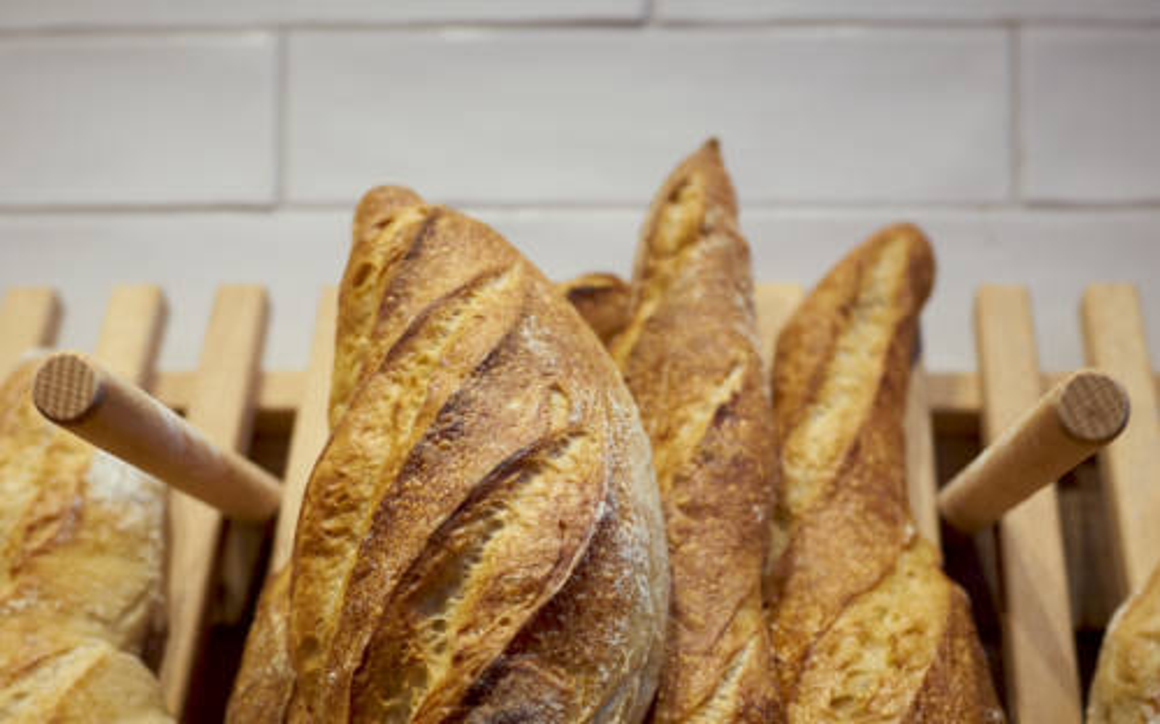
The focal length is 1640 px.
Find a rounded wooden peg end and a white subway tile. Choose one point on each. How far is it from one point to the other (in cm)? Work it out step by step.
Rounded wooden peg end: pixel (66, 388), depth ≈ 64.6 cm
White subway tile: pixel (648, 112), depth ≈ 100.7 cm
Gap across the image ≈ 29.3 cm
Depth gap = 100.7 − 64.6 = 36.1 cm
Distance = √(gap across the image² + depth gap²) = √(29.3² + 36.1²) = 46.5 cm
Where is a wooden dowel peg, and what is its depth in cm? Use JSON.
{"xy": [151, 437], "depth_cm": 68.9}
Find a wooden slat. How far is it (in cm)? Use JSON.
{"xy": [226, 430], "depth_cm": 83.7}
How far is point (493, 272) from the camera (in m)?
0.702
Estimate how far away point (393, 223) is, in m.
0.721
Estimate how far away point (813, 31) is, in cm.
101.0
